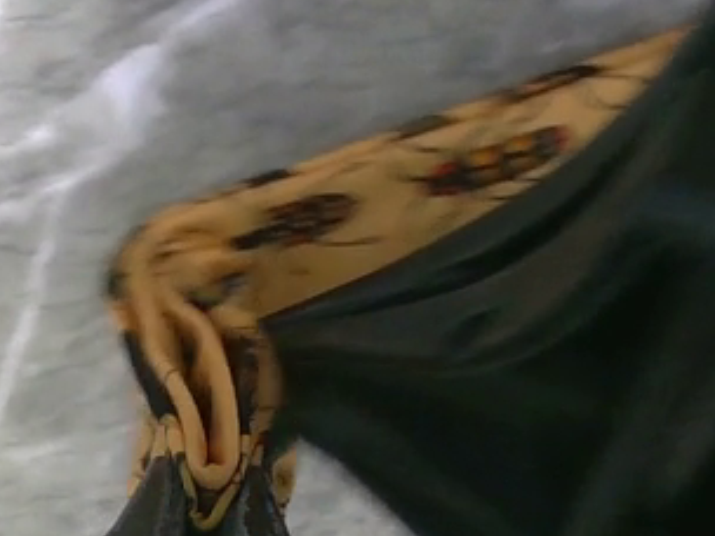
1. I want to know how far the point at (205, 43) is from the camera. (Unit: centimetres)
About 17.3 cm from the camera.
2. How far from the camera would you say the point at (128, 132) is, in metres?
0.176 m from the camera.
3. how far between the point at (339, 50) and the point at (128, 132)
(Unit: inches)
Close to 1.7 in.
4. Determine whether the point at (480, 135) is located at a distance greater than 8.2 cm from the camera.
yep
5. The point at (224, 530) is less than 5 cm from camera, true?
nope
